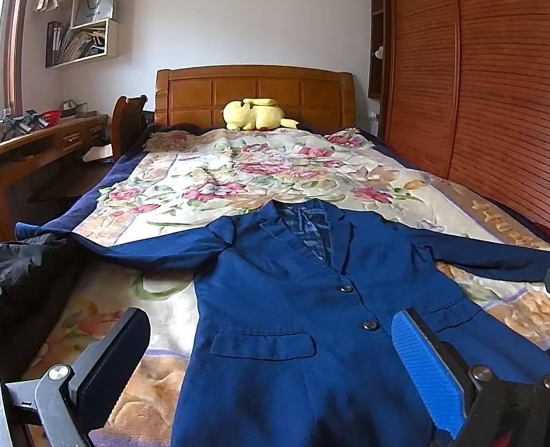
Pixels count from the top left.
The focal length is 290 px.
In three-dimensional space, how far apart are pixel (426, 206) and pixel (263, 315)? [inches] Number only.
25.8

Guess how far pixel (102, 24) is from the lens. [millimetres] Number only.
1277

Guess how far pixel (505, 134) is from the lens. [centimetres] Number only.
80.3

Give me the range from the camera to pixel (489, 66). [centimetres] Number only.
80.0

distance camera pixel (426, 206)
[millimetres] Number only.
799

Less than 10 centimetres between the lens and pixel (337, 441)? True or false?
false

